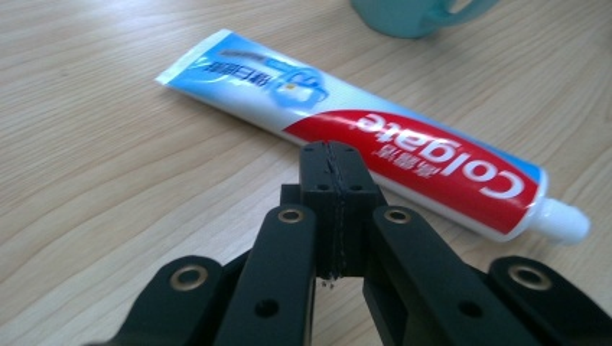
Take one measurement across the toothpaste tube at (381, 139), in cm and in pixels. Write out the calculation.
True size ≈ 21.4 cm
Endpoints: (191, 50), (585, 235)
Size in the image = √((585 - 191)² + (235 - 50)²) = 435 px
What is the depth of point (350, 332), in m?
0.129
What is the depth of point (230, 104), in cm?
15.9
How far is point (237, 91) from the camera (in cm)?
15.6
